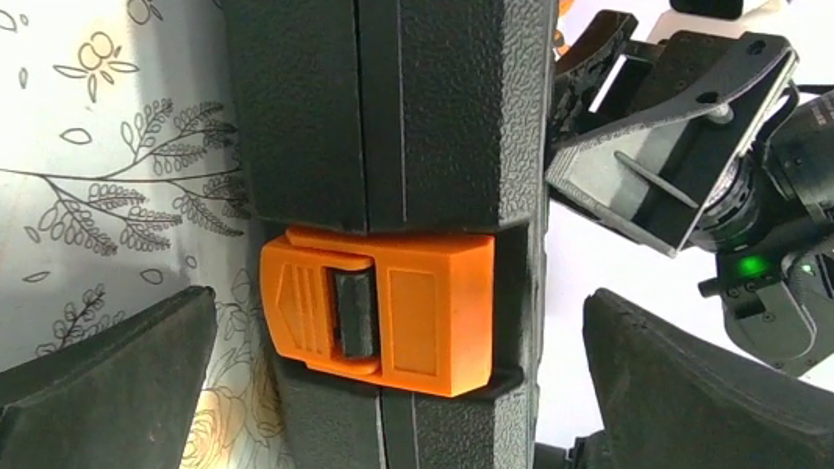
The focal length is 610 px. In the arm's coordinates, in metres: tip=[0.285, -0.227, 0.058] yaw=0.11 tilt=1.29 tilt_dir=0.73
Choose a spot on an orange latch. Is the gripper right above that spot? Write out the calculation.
Orange latch: at (433, 279)
Going straight down, the gripper lands at: (397, 299)
Gap right in the image ≈ -0.019 m (as if seen from straight overhead; perspective puts the point's pixel right of the landing spot)
Gap up in the image ≈ 0.014 m
Image right, in the arm's axes = (cos(yaw), sin(yaw)) = (cos(0.11), sin(0.11)) = (0.994, 0.110)
Image up, in the arm's axes = (-sin(yaw), cos(yaw)) = (-0.110, 0.994)
Move = gap right × image right + gap up × image up = -0.019 × (0.994, 0.110) + 0.014 × (-0.110, 0.994) = (-0.020, 0.012) m
New position = tip + move = (0.285, -0.227) + (-0.020, 0.012) = (0.265, -0.215) m
Length of the move = √((-0.020)² + 0.012²) = 0.023 m
Lined up (within 0.02 m)? 0.023 ≥ 0.02, so no
